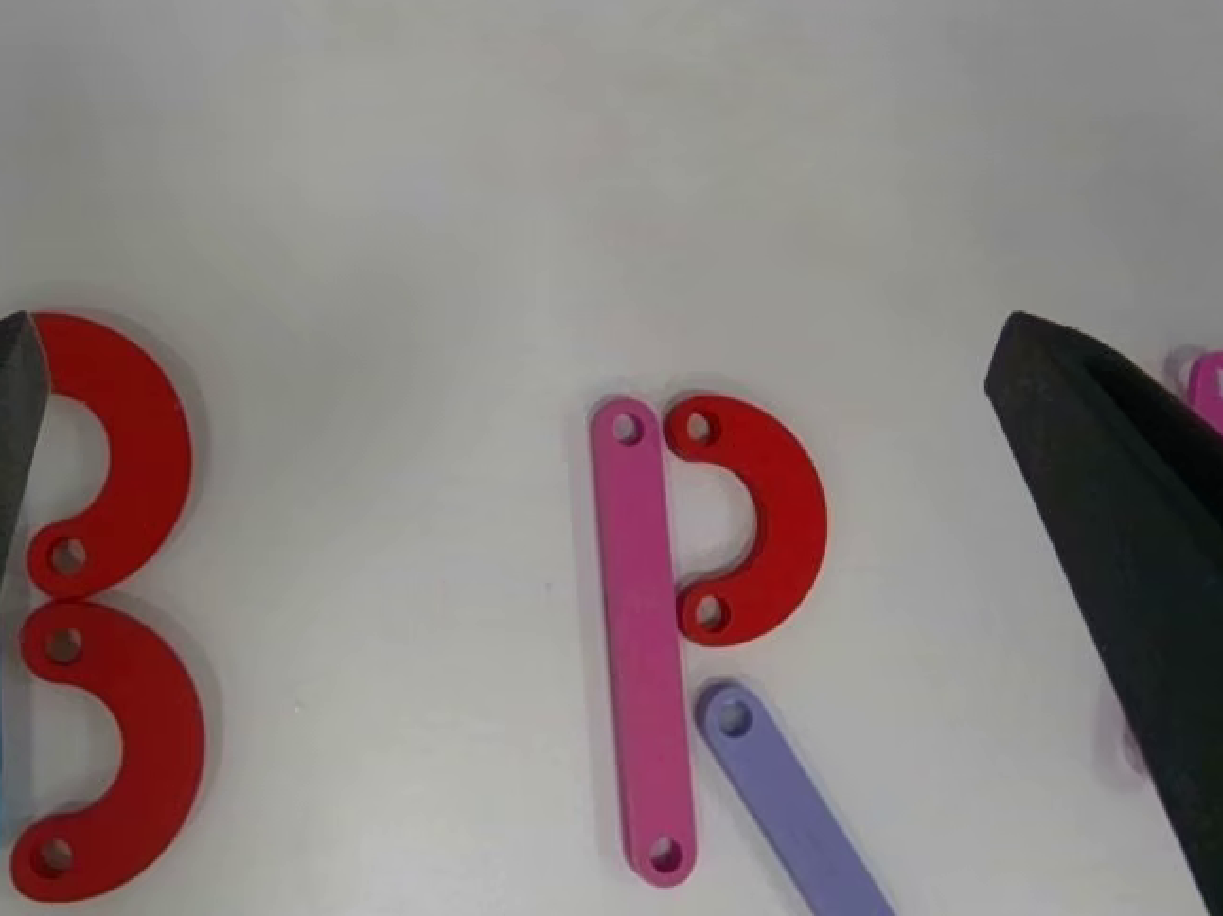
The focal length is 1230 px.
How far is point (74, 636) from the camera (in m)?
0.305
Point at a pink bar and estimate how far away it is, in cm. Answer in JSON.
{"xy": [625, 447], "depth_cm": 33.4}
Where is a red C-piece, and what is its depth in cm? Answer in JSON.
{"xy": [718, 432], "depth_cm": 34.4}
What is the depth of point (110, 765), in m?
0.306
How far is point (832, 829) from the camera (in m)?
0.333
